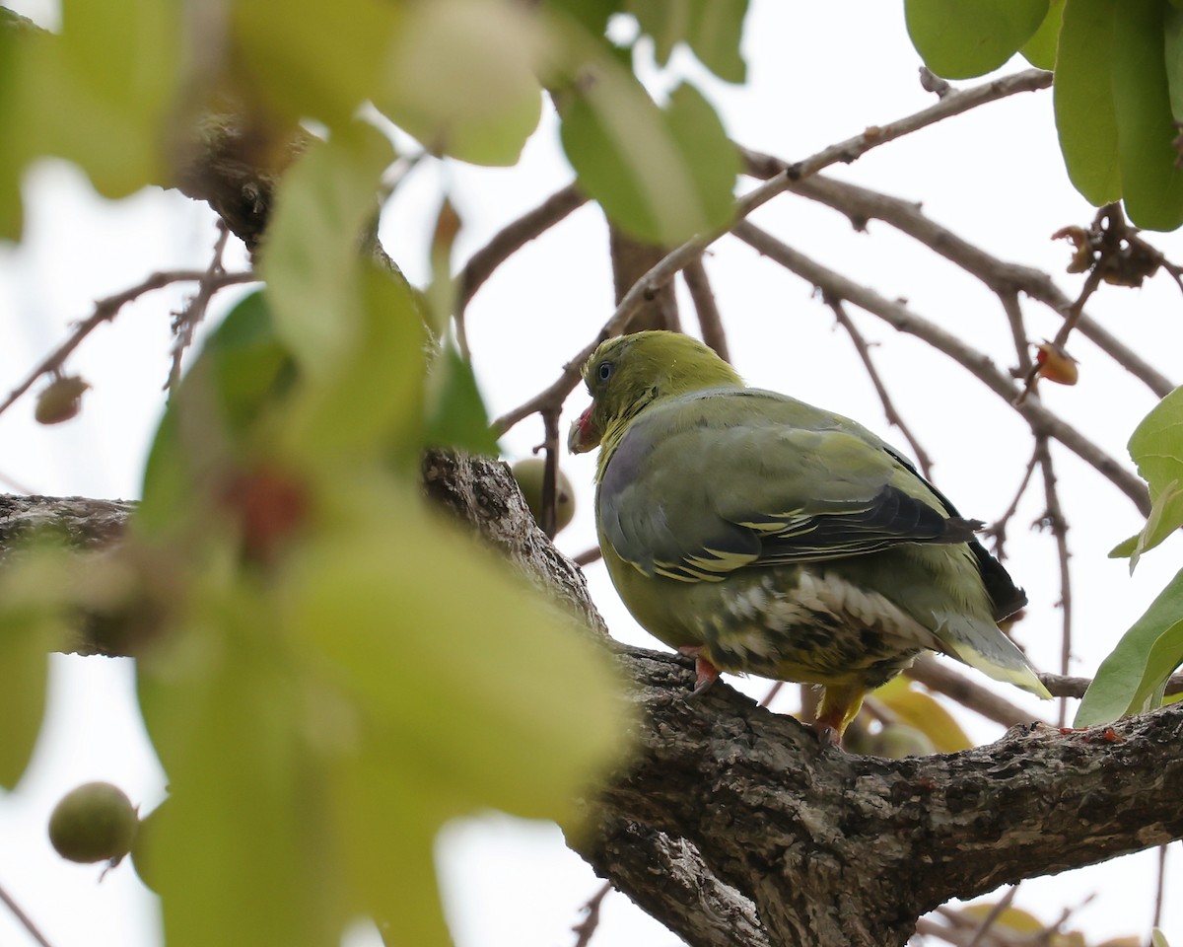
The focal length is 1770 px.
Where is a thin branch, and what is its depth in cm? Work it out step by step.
Pixel: (756, 201)
Edge pixels: (496, 419), (1035, 69)
Size in pixels = √((1035 - 496)² + (419 - 69)²) = 643 px
True size ≈ 22.2 cm
Depth = focal length × true size / size in pixels = 1770 × 22.2 / 643 = 61.1 cm
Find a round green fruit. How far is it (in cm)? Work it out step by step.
Pixel: (94, 824)
Edge pixels: (49, 837), (135, 810)
Size in pixels = √((135 - 49)² + (837 - 810)²) = 90 px
True size ≈ 2.9 cm
Depth = focal length × true size / size in pixels = 1770 × 2.9 / 90 = 57.0 cm
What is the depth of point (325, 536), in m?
0.269
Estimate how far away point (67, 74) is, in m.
0.271
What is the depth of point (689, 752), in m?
0.520
